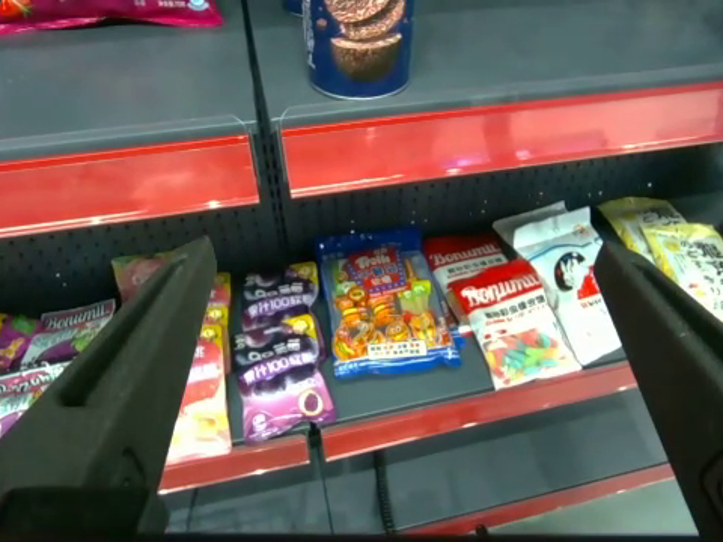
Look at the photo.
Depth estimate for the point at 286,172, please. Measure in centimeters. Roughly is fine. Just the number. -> 29
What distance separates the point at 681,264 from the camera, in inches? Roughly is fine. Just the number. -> 30
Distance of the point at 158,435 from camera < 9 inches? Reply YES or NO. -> YES
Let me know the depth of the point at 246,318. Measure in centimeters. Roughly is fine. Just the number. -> 70
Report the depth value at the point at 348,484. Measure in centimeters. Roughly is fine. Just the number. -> 93
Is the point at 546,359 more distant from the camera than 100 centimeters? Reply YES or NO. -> NO
